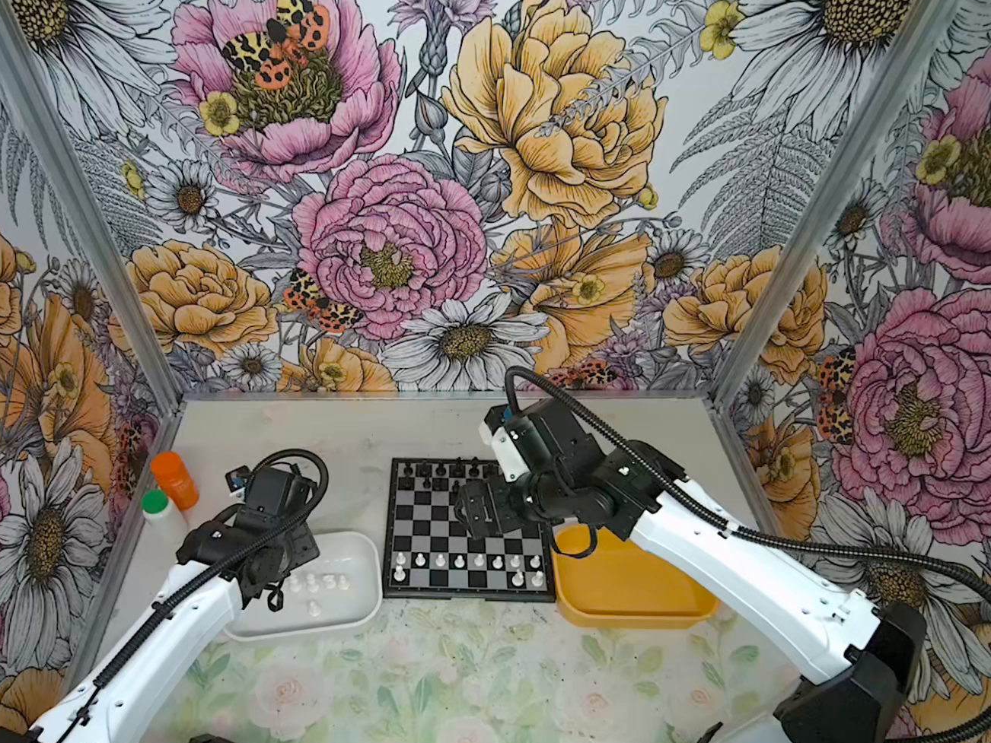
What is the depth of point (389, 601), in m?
0.940
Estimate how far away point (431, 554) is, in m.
0.974
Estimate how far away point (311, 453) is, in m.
0.709
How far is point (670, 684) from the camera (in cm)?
85.7
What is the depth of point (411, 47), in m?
0.801
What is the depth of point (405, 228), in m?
1.001
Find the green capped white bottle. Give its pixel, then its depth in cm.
(160, 521), 95.2 cm
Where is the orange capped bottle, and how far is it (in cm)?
(170, 468), 98.7 cm
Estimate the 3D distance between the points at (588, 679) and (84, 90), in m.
1.134
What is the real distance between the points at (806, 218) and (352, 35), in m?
0.785
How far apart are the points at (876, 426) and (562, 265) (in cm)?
55.4
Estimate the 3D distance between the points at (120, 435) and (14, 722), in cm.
49.7
